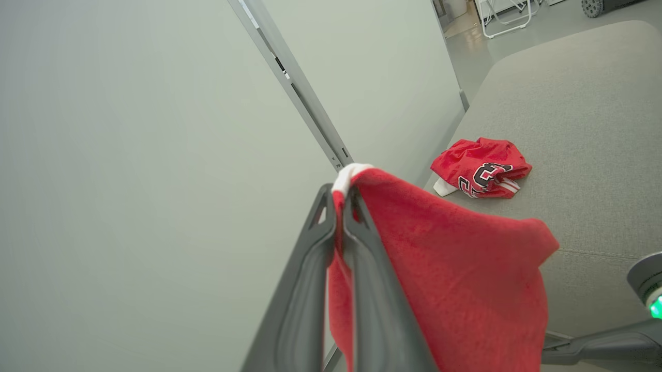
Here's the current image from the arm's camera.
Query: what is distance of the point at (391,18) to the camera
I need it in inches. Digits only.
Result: 37.4
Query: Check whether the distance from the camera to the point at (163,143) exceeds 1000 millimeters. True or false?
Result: False
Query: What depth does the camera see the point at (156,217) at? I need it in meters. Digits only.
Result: 0.497
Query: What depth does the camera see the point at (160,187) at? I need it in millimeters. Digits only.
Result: 496
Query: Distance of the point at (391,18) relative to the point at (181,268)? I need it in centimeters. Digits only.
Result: 108.7
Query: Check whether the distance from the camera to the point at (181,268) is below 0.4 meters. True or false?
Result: False
